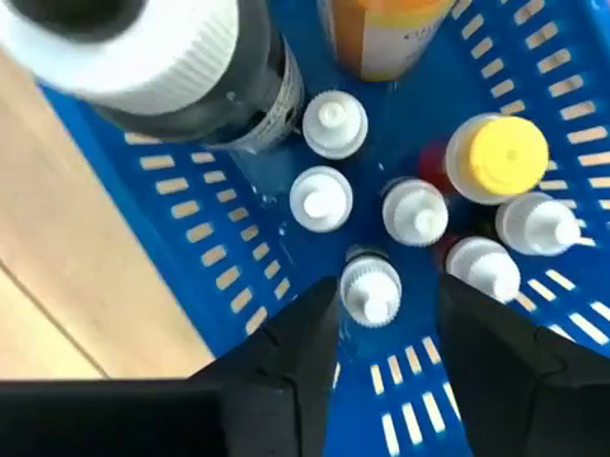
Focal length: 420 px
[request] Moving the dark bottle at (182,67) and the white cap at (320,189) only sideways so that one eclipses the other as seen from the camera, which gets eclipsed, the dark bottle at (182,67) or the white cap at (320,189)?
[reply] the white cap
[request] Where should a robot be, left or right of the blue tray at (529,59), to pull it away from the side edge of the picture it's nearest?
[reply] left
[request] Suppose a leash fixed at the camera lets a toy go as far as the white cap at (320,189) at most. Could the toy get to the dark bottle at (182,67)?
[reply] yes
